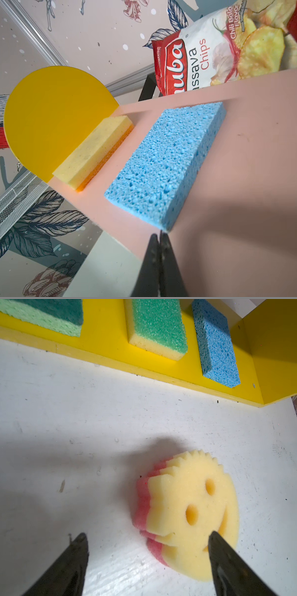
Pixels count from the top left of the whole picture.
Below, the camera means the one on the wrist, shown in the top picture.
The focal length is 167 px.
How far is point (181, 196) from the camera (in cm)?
12.1
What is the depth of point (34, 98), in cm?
26.7
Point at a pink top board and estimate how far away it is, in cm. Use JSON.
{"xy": [295, 154], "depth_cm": 10.6}
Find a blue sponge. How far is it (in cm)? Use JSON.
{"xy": [166, 165], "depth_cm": 14.0}
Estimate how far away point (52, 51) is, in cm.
60.9
